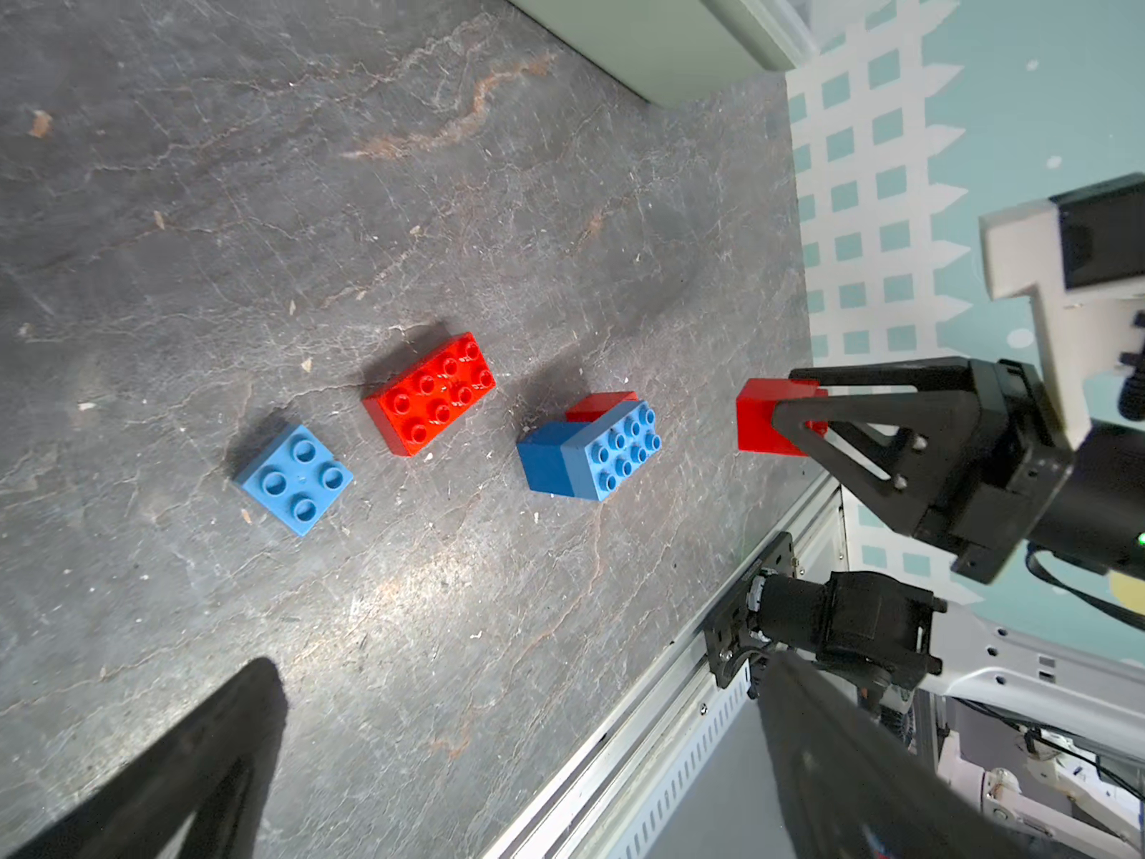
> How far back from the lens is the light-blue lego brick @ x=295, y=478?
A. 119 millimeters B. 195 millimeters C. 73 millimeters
B.
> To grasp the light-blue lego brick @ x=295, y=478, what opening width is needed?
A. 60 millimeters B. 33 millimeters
B.
